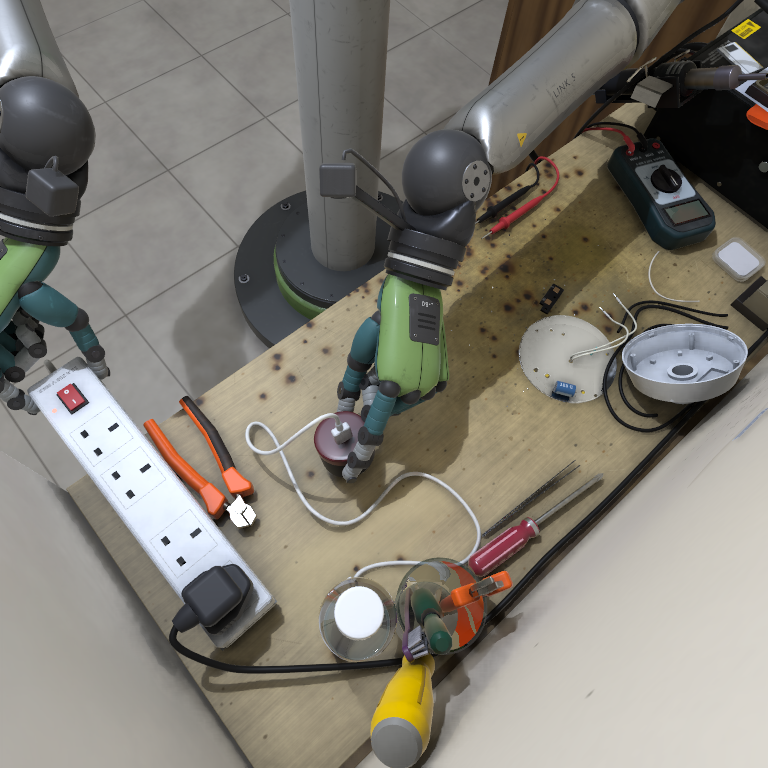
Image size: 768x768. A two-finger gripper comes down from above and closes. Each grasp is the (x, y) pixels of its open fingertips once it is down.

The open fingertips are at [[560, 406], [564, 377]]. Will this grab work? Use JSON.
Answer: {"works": true}

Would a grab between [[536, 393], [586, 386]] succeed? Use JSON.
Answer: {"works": true}

